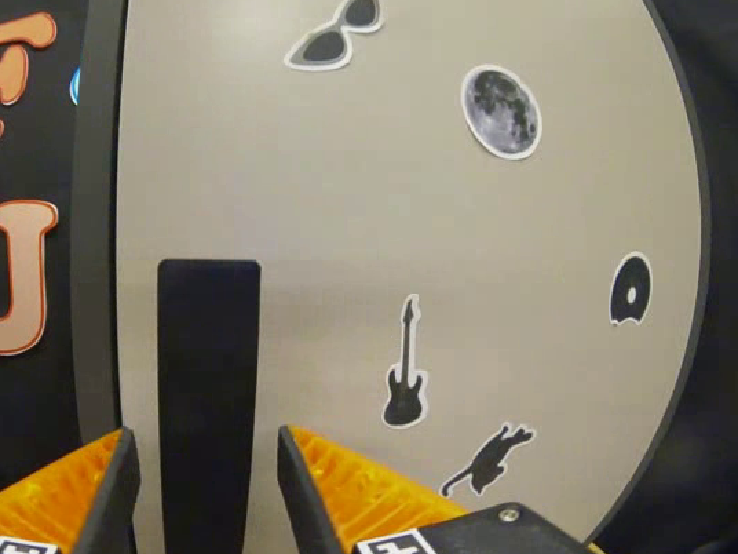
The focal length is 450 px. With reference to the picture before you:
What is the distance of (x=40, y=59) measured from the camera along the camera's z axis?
509mm

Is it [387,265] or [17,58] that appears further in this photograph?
[17,58]

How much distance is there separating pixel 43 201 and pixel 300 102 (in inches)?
22.99

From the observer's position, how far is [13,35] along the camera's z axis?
0.49 meters

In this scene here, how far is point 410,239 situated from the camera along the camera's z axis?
0.553ft

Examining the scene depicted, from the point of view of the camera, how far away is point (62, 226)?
21.25 inches

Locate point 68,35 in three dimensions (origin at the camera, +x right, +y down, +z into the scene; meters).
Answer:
(-0.461, -0.472, 0.521)

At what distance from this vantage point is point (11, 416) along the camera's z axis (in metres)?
0.54

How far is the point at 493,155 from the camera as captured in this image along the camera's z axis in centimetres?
17.7

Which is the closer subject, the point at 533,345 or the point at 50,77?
the point at 533,345

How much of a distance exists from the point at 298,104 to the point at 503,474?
0.21 m

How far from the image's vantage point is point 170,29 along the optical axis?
0.14 metres

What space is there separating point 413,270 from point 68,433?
2.256 feet

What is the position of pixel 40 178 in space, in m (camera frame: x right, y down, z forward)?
(-0.478, -0.169, 0.524)

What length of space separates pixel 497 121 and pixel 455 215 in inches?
2.00

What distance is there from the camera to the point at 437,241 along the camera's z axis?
0.561 feet
